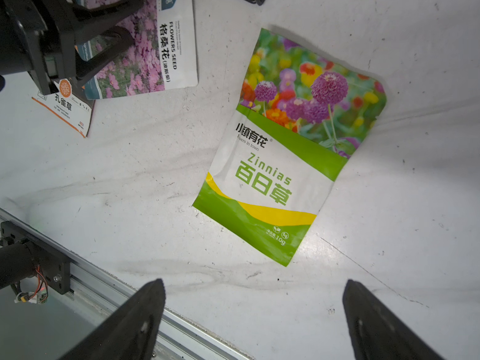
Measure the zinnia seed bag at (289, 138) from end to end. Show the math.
Actual size ≈ 17.6 cm
Edges: (244, 239), (326, 59)
Size in the image = sqrt((326 - 244)^2 + (239 - 59)^2) = 198 px
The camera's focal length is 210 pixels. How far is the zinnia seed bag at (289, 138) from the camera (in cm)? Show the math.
Distance = focal length * actual size / size in the image = 210 * 17.6 / 198 = 18.7 cm
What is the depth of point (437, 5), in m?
0.146
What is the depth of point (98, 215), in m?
0.312
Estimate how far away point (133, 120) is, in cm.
26.0
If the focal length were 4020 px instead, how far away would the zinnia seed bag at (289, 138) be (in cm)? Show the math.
Distance = focal length * actual size / size in the image = 4020 * 17.6 / 198 = 357.3 cm
